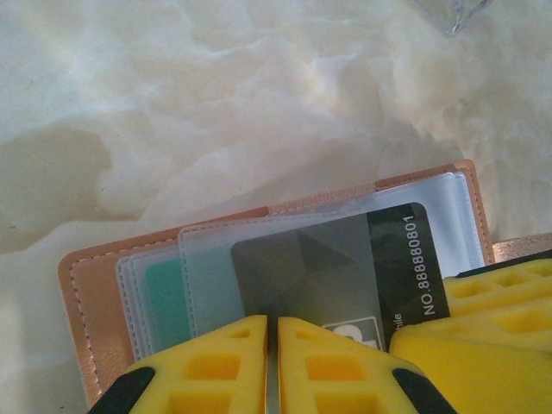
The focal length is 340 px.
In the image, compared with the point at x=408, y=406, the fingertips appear higher.
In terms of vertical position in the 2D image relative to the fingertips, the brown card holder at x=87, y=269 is further up.
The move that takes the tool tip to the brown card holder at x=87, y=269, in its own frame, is 47 mm left, 21 mm up and 0 mm forward.
